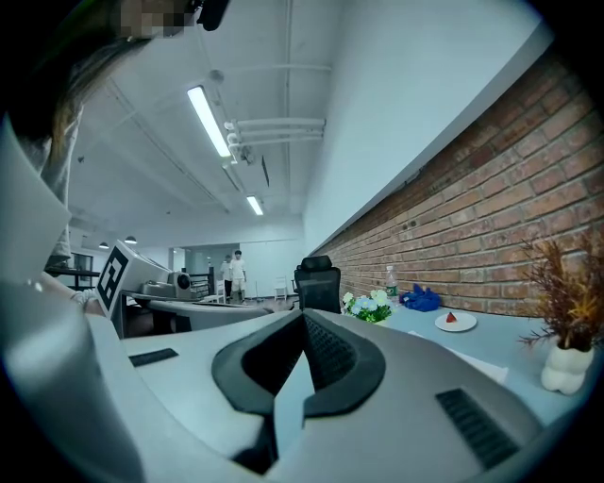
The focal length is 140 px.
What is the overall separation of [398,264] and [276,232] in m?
4.199

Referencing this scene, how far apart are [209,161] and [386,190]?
310.0 cm

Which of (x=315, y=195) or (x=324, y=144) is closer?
(x=324, y=144)

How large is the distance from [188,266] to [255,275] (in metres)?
2.643

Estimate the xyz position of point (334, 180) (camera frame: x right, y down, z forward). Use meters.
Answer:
(0.337, -0.682, 1.527)

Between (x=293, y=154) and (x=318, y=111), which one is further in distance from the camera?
(x=293, y=154)

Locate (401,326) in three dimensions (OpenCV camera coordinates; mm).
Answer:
(375, 334, 442)

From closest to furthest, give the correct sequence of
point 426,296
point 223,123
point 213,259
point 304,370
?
point 304,370 → point 426,296 → point 223,123 → point 213,259

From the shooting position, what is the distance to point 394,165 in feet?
1.992

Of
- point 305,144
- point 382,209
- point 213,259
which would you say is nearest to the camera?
point 382,209

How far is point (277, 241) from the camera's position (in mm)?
4673

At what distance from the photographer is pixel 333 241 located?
2.186 metres

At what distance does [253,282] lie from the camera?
4.440 m

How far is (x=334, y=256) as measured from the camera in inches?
87.40

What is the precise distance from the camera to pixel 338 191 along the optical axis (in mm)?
1448

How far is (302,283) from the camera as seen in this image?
1515 mm

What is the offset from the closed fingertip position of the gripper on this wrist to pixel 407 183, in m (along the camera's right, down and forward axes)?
(0.592, -0.381, 0.575)

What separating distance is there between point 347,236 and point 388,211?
0.766 meters

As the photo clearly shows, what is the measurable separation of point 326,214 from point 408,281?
1444mm

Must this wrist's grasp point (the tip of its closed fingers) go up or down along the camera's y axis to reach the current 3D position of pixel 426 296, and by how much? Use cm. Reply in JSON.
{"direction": "down", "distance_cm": 21.4}

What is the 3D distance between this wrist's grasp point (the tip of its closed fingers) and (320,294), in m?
1.453

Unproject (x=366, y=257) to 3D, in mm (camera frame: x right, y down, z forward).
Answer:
(562, 148, 1232)

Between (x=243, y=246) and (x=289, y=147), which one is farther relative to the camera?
(x=243, y=246)

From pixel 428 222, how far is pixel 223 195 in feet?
14.420

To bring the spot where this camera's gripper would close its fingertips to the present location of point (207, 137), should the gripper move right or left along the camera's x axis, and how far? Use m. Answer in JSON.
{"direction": "left", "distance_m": 1.585}

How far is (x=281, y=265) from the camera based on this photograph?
15.008ft

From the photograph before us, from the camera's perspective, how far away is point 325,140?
165.3cm
